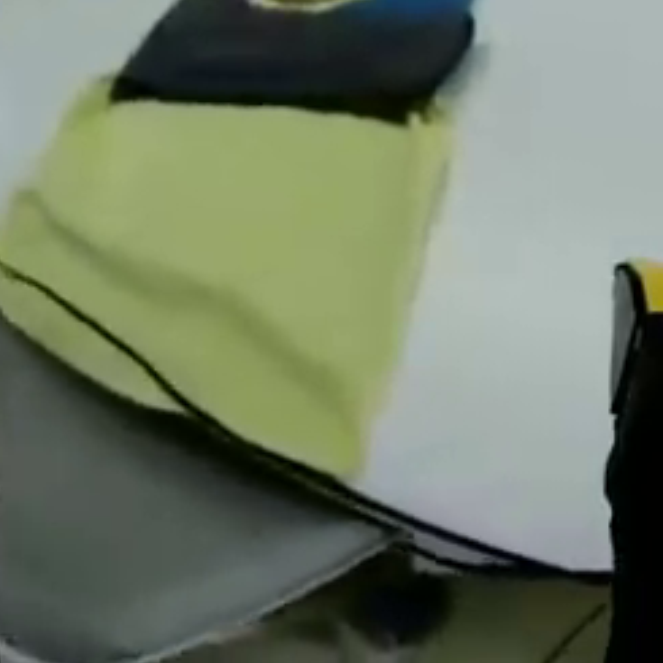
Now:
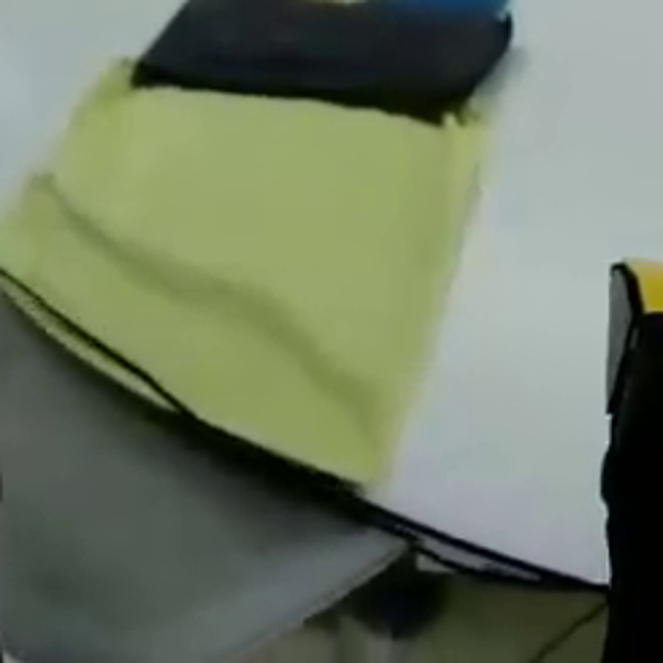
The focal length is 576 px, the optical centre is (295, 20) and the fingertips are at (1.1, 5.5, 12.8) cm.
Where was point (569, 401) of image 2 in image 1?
[550, 395]
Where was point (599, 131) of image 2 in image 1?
[564, 124]
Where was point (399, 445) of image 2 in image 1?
[373, 436]
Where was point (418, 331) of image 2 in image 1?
[389, 326]
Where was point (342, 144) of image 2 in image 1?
[310, 148]
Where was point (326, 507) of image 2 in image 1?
[309, 502]
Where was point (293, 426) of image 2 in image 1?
[273, 422]
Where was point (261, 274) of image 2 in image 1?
[238, 278]
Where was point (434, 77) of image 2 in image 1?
[400, 79]
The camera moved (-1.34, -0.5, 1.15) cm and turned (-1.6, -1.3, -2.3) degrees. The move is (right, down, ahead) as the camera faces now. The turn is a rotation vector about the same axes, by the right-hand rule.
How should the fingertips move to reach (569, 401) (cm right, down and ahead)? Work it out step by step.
Same point in image 1: (550, 395)
Lens distortion: too large to triangulate
Depth by eye ~ 19.4 cm
Right of the camera ~ 12.3 cm
Down from the camera ~ 17.1 cm
Offset = (right, down, depth) - fingertips = (12.3, 17.1, 19.4) - (1.1, 5.5, 12.8) = (11.2, 11.6, 6.6) cm
Would closing now pinch that exact spot? no
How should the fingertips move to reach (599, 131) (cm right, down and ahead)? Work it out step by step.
Same point in image 1: (564, 124)
Lens distortion: too large to triangulate
Depth by eye ~ 30.9 cm
Right of the camera ~ 18.3 cm
Down from the camera ~ 6.7 cm
Offset = (right, down, depth) - fingertips = (18.3, 6.7, 30.9) - (1.1, 5.5, 12.8) = (17.2, 1.2, 18.1) cm
Would closing now pinch that exact spot? no
